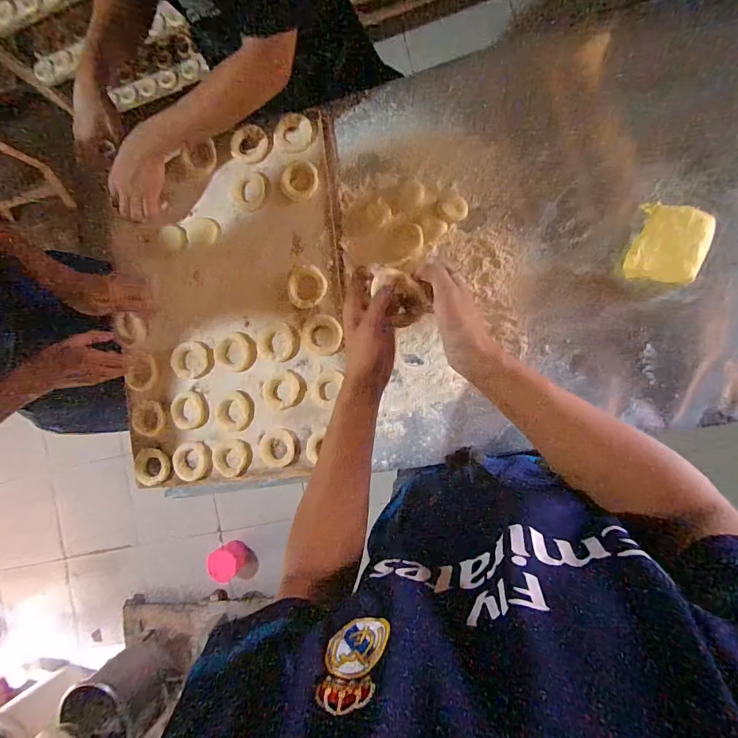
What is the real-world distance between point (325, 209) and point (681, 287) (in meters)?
0.551

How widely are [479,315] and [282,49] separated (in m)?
0.538

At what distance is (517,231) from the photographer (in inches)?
25.56

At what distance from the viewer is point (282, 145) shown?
2.283 feet

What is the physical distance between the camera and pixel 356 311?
19.36 inches

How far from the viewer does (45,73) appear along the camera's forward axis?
1.533 meters

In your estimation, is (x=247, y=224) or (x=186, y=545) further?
(x=186, y=545)

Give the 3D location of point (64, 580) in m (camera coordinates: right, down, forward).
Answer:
(-1.421, 0.986, 1.909)

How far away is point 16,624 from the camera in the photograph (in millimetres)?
1911

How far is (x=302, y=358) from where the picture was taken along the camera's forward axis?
0.685 meters

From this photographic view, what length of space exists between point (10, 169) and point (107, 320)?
1586 millimetres

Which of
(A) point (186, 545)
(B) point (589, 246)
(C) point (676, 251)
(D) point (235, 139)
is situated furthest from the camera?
(A) point (186, 545)

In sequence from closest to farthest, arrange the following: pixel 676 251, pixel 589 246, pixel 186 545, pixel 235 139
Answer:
pixel 676 251, pixel 589 246, pixel 235 139, pixel 186 545

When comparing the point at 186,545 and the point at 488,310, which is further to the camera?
the point at 186,545

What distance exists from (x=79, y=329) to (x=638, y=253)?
0.894 m

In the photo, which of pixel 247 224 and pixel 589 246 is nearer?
pixel 589 246

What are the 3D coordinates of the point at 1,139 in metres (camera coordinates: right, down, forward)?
(-1.450, -0.905, 1.613)

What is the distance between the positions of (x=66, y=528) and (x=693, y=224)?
2.487 meters

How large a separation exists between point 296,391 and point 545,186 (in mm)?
515

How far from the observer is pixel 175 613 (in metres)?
1.771

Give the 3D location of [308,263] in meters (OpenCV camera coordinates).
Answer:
(-0.100, -0.176, 0.684)

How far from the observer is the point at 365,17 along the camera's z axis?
1.399 m

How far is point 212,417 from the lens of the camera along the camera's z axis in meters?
0.724
